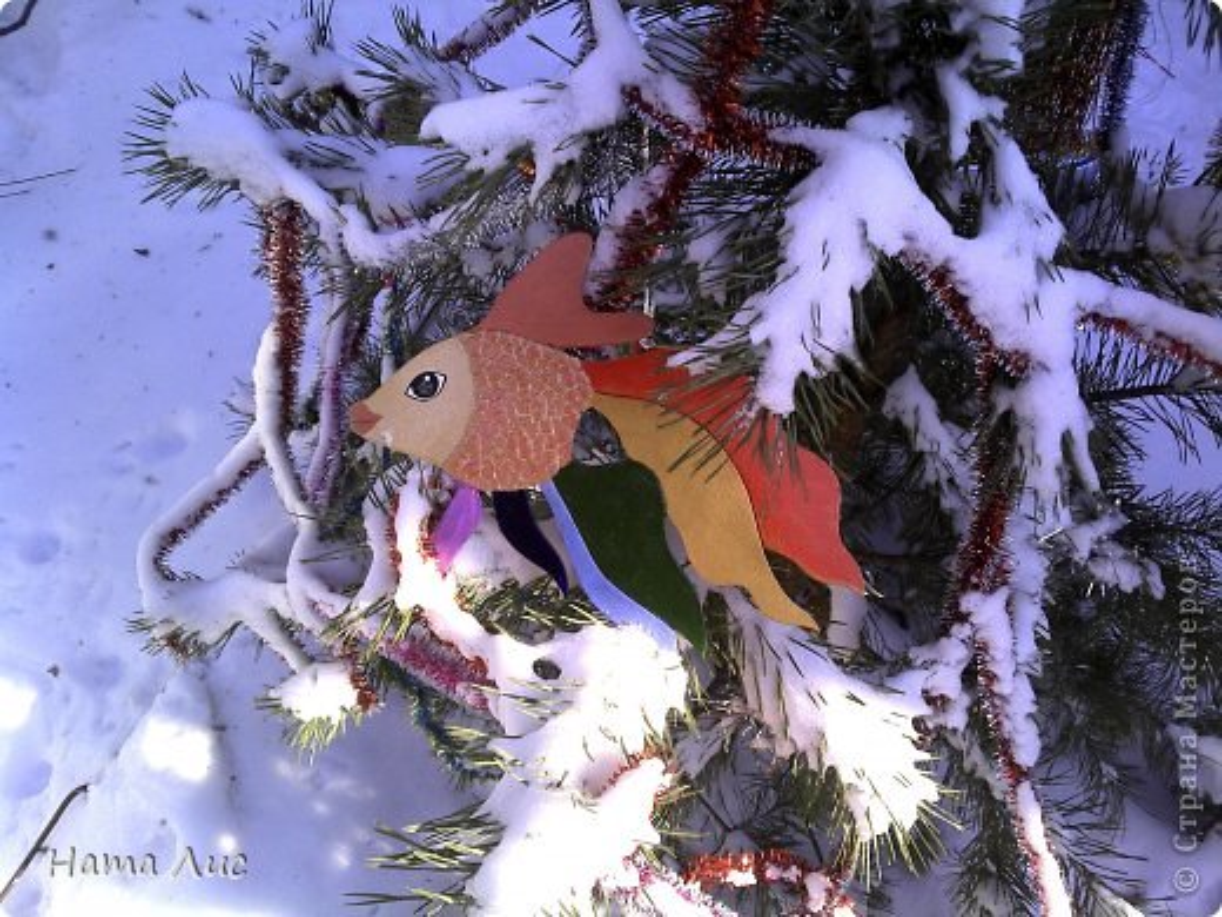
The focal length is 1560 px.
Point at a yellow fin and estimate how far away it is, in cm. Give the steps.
Location: (703, 501)
Opposite edges: (614, 396), (811, 628)
Size in pixels = √((811 - 614)² + (628 - 396)²) = 304 px
Actual size ≈ 19.7 cm
Distance from the camera = focal length × actual size / size in pixels = 1560 × 19.7 / 304 = 101.1 cm
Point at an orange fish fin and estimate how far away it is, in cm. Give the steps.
Location: (755, 459)
Opposite edges: (633, 356), (863, 579)
Size in pixels = √((863 - 633)² + (579 - 356)²) = 320 px
Actual size ≈ 20.5 cm
Distance from the camera = focal length × actual size / size in pixels = 1560 × 20.5 / 320 = 99.9 cm
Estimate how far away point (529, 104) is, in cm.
93.8
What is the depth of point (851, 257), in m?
0.872
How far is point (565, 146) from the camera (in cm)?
93.6
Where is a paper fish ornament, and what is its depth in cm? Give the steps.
Location: (656, 419)
Opposite edges: (421, 353), (858, 588)
Size in pixels = √((858 - 421)² + (588 - 353)²) = 496 px
Actual size ≈ 31.7 cm
Distance from the camera = focal length × actual size / size in pixels = 1560 × 31.7 / 496 = 99.7 cm
